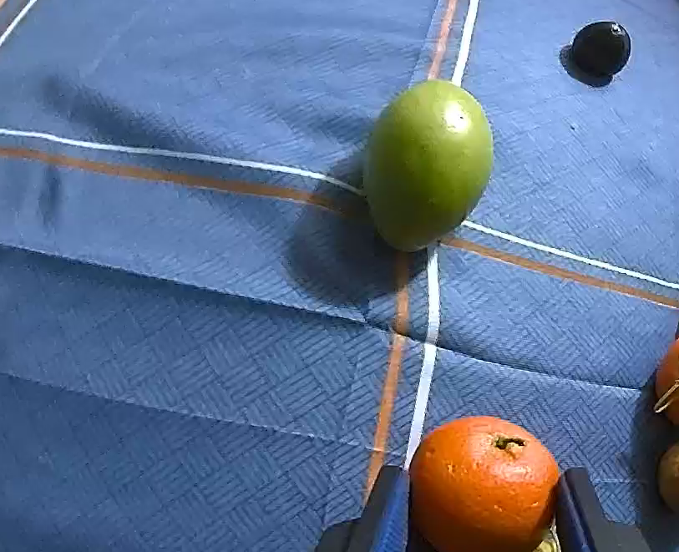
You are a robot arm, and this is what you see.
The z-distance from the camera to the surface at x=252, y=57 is 17.7 cm.
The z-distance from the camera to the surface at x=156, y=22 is 18.0 cm.
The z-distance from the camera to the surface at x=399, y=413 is 13.9 cm.
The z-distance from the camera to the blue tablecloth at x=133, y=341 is 13.7 cm.
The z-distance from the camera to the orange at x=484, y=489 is 10.4 cm.
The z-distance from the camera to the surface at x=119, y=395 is 13.2 cm.
